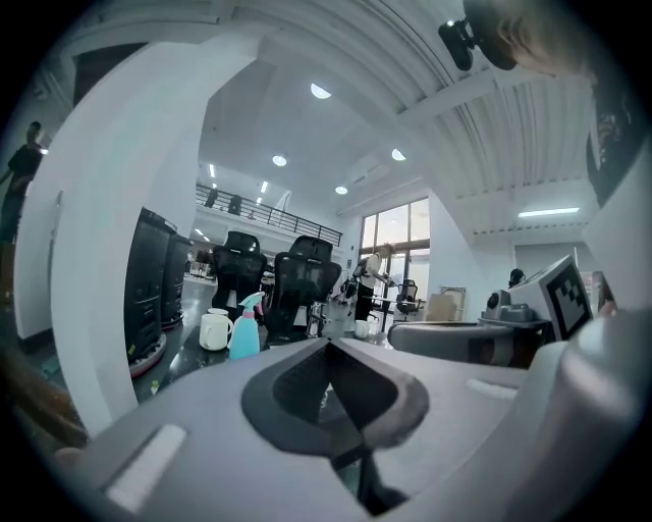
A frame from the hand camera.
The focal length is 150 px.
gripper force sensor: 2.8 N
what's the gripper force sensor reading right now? the gripper force sensor reads 2.8 N.
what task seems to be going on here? unclear, maybe handling things on a table
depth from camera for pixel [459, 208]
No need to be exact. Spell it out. Seven feet.
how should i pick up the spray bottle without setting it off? grip it around the body and keep clear of the trigger.
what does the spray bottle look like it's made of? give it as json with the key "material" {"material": "plastic"}
